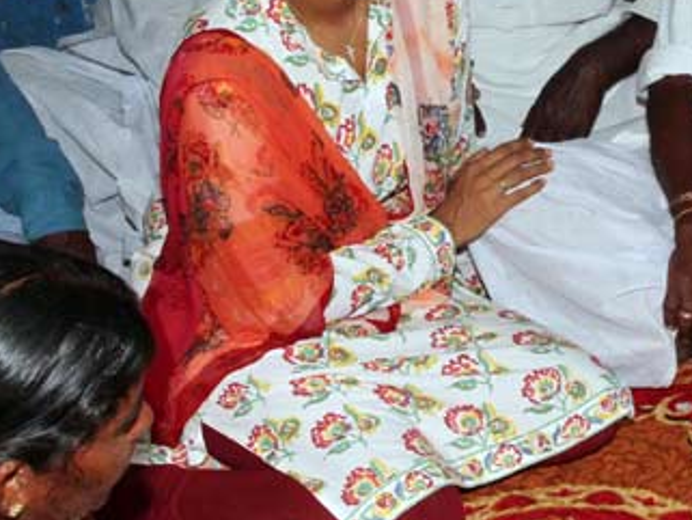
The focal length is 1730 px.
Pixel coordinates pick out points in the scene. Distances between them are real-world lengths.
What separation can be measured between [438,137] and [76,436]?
2.38 m

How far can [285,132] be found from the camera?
12.8 ft

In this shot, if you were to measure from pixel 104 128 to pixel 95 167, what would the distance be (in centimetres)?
13

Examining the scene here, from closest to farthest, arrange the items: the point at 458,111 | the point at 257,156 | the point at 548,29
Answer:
1. the point at 257,156
2. the point at 458,111
3. the point at 548,29

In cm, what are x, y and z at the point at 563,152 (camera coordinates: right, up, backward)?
(60, 30, -473)

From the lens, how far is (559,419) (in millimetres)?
4029

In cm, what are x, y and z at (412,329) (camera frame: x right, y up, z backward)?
(16, -16, -414)

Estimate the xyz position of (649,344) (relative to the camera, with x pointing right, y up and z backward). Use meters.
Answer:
(0.79, -0.22, -4.42)

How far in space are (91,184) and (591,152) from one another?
5.87 feet

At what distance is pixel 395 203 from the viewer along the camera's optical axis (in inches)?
168

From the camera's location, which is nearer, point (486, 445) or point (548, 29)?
point (486, 445)

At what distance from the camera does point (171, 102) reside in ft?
12.8

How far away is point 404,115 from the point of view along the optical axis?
4.23m

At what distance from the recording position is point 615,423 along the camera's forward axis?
4129 mm

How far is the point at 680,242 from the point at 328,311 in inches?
38.5

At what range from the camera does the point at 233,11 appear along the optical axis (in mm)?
3961

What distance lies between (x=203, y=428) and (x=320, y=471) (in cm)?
34

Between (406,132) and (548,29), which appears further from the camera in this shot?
(548,29)

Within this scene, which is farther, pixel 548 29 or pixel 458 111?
pixel 548 29

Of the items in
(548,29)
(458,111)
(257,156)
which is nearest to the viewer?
(257,156)

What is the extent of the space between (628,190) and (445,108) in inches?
22.6

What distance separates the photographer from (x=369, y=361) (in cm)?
402

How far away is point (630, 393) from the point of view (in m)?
4.28
